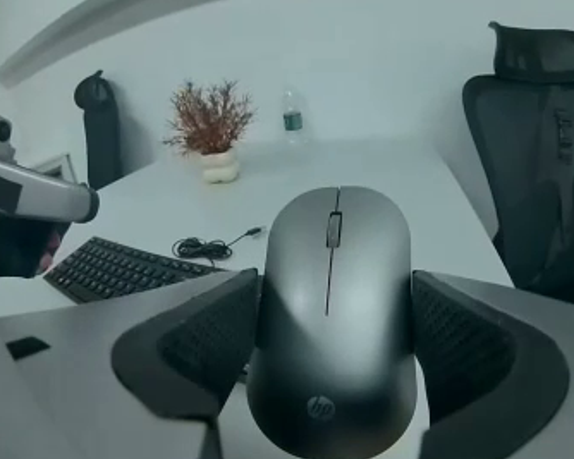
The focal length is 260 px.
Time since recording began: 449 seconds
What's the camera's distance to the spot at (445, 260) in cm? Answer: Approximately 31.2 centimeters.
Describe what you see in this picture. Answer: A gripper has a grey HP mouse between its dark fingers above a white desk with a black keyboard, a coiled cable, a potted plant and a bottle.
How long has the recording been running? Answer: 449 seconds
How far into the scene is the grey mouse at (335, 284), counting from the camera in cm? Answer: Approximately 9.3 centimeters.
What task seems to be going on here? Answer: Picking up or placing a computer mouse
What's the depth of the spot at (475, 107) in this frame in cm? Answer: Approximately 41.7 centimeters.
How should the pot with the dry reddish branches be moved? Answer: Gently, holding it by the pot
